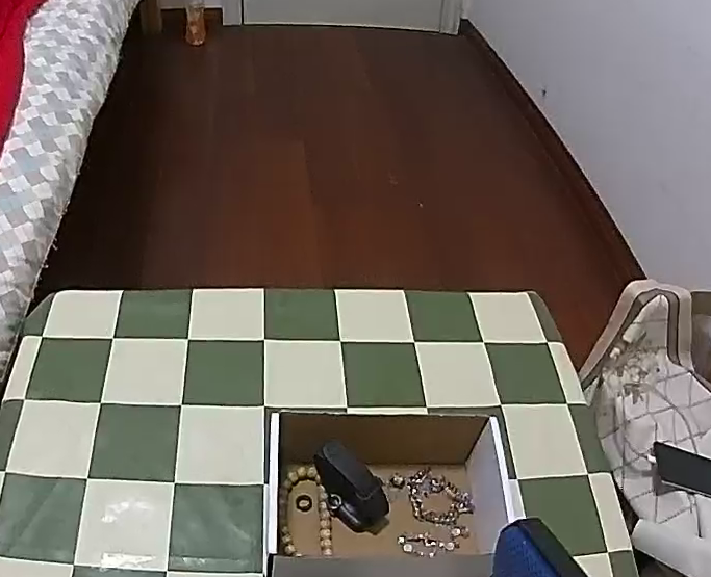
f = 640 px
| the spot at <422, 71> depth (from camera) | 2.14 m |
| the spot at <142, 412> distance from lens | 0.54 m |
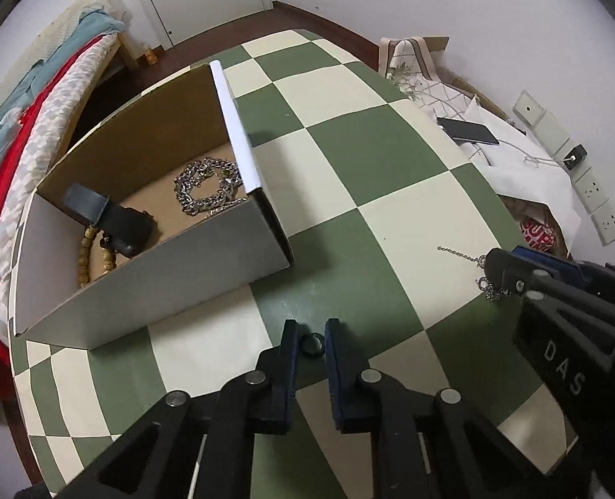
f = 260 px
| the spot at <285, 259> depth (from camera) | 0.13 m |
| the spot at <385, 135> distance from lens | 0.17 m |
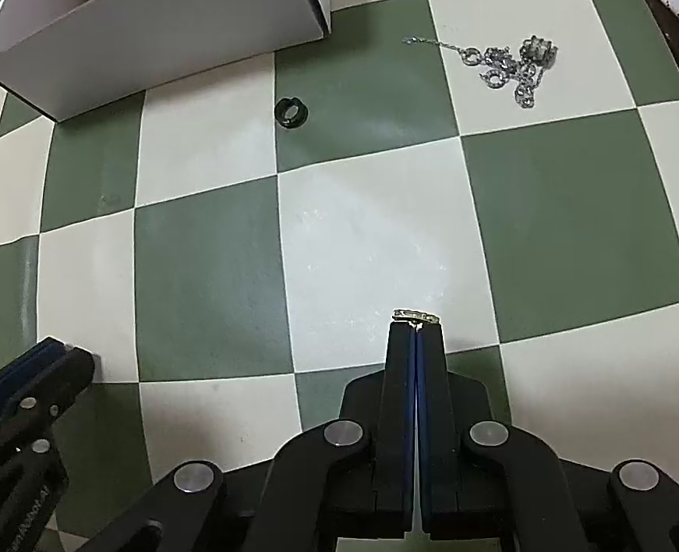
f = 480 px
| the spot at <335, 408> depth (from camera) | 0.17 m |
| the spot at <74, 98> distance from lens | 0.22 m |
